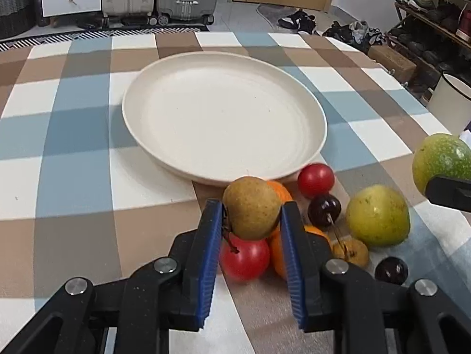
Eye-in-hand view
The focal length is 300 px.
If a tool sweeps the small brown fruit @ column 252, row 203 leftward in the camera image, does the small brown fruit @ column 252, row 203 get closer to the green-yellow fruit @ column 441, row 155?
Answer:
No.
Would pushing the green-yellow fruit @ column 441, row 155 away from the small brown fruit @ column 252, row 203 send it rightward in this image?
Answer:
Yes.
